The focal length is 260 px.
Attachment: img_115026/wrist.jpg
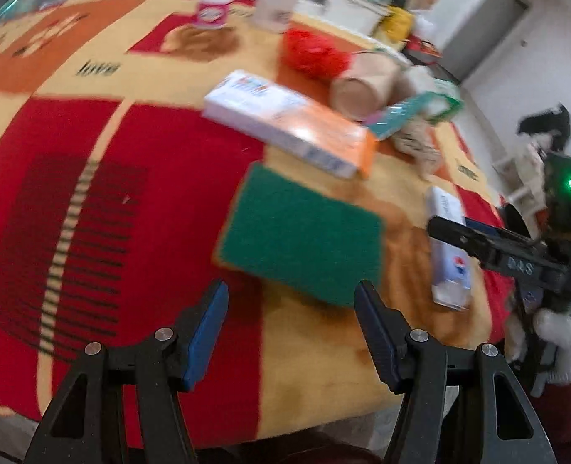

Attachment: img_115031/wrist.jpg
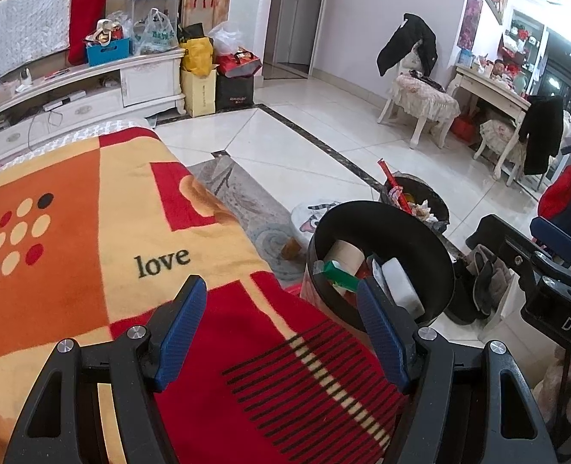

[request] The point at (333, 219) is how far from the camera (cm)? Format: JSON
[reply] {"answer_cm": 35.9}
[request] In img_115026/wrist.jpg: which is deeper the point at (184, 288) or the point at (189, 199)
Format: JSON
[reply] {"answer": "point at (189, 199)"}
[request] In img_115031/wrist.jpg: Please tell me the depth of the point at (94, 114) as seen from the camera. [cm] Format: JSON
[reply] {"answer_cm": 121.6}
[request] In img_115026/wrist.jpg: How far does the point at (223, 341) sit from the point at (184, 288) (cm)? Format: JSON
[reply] {"answer_cm": 3.8}
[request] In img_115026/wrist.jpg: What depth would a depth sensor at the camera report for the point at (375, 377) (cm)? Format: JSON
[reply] {"answer_cm": 15.0}
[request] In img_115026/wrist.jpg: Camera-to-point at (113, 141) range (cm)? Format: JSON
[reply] {"answer_cm": 15.7}
